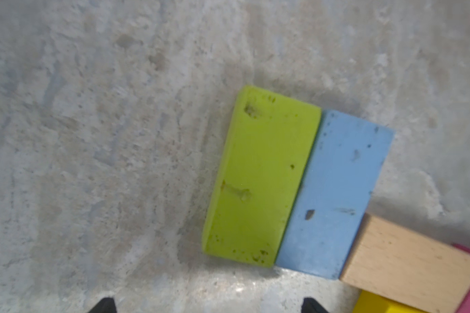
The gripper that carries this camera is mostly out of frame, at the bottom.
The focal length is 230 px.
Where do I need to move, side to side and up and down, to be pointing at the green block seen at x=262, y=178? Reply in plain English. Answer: You point straight at the green block seen at x=262, y=178 after moving 1.9 cm right and 4.9 cm up.
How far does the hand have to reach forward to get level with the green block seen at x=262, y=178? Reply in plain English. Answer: Along the gripper's pointing direction, the green block seen at x=262, y=178 lies ahead of the fingertips by 1.3 cm.
